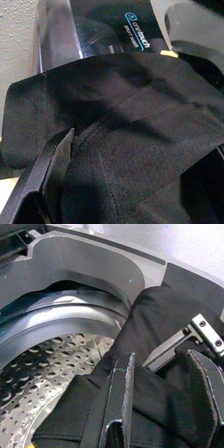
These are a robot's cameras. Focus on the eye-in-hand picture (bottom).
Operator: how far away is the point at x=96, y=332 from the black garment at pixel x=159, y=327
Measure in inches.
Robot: 11.5 inches
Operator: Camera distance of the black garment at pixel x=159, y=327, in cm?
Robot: 22.8 centimetres
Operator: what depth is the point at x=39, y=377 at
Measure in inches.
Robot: 23.8 inches
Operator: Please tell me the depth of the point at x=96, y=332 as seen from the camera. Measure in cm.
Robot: 50.8 centimetres
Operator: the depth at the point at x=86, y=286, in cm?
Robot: 46.5 centimetres
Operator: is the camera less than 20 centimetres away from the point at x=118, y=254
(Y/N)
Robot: N
